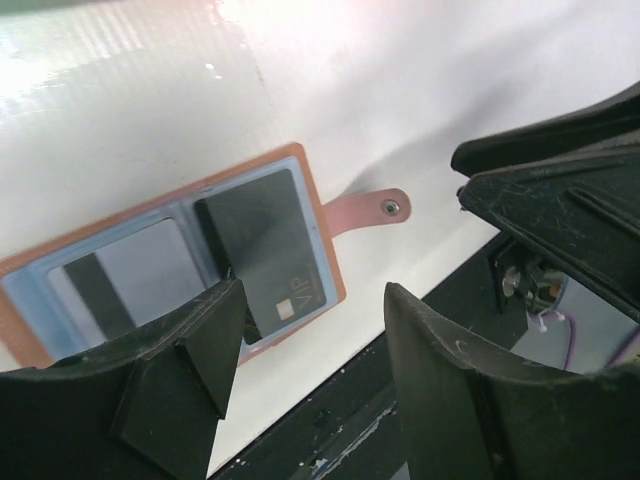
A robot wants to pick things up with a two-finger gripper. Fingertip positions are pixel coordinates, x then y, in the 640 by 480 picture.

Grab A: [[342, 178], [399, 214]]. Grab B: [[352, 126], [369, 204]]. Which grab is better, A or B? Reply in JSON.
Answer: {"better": "A", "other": "finger_hits_object"}

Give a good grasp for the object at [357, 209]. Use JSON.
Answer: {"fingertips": [[357, 154], [379, 251]]}

